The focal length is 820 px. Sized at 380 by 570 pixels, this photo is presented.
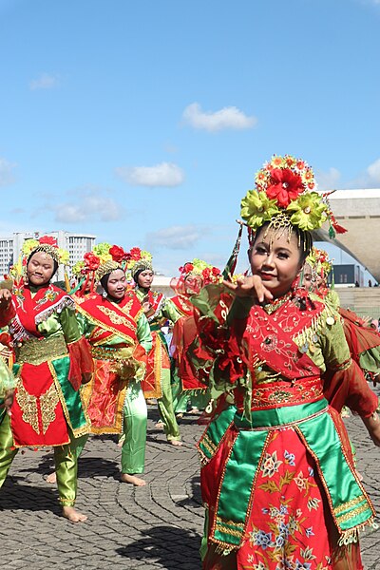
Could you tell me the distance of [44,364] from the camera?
6.57 m

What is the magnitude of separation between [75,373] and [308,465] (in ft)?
11.4

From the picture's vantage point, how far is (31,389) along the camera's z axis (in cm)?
659

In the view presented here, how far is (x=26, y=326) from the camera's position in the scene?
6.44 m

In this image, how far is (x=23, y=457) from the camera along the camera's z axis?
9.25 m

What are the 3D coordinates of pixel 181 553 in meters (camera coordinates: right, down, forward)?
(-0.05, 1.77, 5.38)

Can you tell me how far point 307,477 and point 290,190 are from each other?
125 cm

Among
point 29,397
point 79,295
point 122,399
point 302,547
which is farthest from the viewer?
point 79,295

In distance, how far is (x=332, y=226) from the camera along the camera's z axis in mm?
4066

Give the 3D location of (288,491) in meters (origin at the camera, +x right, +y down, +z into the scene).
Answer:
(0.41, 0.86, 3.39)

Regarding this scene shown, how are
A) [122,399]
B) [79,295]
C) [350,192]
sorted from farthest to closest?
[350,192], [79,295], [122,399]

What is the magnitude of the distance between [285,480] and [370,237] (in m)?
49.8

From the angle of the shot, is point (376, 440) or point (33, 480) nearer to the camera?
point (376, 440)

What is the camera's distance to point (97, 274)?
7.96 meters

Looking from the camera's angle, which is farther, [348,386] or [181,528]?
[181,528]

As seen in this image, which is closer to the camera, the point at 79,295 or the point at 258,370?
the point at 258,370

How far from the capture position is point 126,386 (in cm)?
781

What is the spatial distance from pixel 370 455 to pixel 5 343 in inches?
172

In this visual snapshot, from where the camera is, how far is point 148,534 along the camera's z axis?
5879mm

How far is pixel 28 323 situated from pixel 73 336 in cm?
38

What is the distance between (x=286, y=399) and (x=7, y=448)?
3604 mm

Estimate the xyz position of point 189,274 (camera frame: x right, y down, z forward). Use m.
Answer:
(-0.01, -0.16, 11.91)

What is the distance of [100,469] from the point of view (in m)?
8.43
